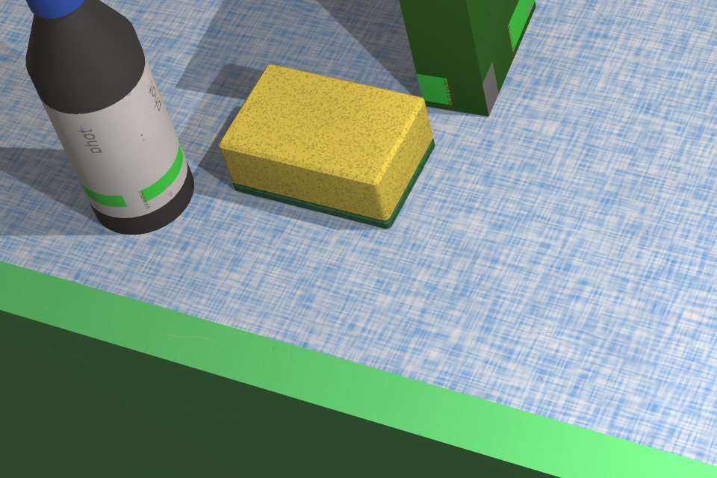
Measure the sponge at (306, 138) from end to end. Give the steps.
Physical span: about 10.5 cm
Endpoints: (232, 120), (423, 167)
Span in pixels = sqrt((423 - 232)^2 + (167 - 120)^2) = 197 px
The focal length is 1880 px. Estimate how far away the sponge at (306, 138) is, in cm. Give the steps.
Depth = focal length * physical span / span in pixels = 1880 * 10.5 / 197 = 100.2 cm
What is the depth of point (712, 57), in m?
1.02
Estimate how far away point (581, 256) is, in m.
0.96
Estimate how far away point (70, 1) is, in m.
0.91
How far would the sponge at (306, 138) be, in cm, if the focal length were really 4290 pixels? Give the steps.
Depth = focal length * physical span / span in pixels = 4290 * 10.5 / 197 = 228.7 cm
